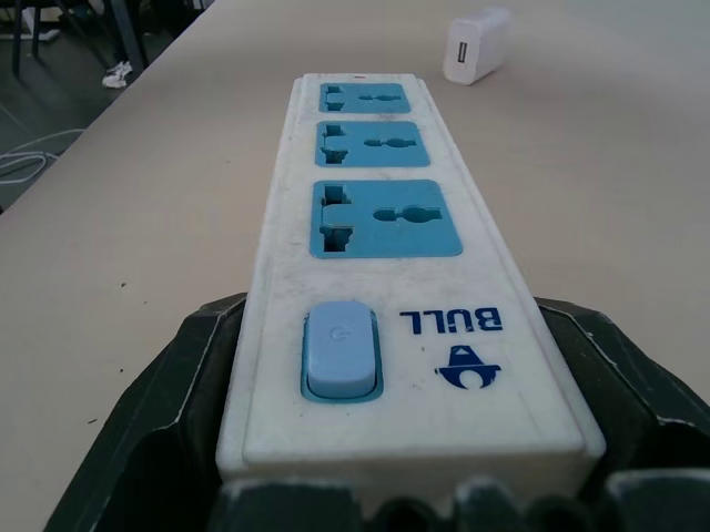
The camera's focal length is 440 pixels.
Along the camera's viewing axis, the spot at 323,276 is 0.082 meters out.
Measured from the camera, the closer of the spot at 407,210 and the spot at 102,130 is the spot at 407,210.
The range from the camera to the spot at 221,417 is 0.068 meters.
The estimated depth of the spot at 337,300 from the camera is 0.073 meters.
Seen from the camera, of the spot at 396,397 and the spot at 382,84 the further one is the spot at 382,84.
